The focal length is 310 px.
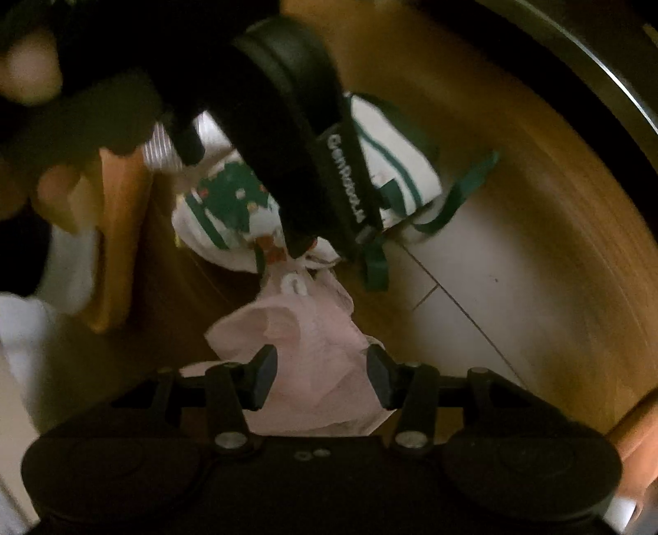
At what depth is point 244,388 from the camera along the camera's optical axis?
0.301ft

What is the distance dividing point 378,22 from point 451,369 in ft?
1.200

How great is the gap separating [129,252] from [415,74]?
1.100ft

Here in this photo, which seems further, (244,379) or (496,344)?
(496,344)

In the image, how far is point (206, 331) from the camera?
270mm

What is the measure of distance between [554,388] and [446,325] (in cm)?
13.3

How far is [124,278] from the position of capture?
0.852ft

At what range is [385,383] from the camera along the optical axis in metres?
0.100

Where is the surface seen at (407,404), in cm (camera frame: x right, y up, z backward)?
(2.1, -3.2, -7.2)

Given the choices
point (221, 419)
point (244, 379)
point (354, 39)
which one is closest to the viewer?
point (221, 419)

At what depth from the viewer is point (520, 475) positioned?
0.039 meters

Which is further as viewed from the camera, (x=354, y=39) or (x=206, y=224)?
(x=354, y=39)

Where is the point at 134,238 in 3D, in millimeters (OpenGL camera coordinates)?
(-195, 43, -267)

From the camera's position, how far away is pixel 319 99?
0.072 m

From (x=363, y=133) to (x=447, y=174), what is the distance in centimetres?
8.7

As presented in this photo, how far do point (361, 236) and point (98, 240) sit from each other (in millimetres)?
254

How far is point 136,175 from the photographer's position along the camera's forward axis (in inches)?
9.76

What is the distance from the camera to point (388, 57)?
24.6 cm

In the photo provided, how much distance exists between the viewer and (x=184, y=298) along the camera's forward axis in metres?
0.276

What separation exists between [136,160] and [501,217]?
344 mm

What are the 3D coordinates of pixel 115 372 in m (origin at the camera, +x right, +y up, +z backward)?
(-0.254, -0.111, -0.294)

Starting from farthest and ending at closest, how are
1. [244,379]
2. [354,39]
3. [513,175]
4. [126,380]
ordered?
[126,380]
[354,39]
[513,175]
[244,379]

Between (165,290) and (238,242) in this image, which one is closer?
(238,242)
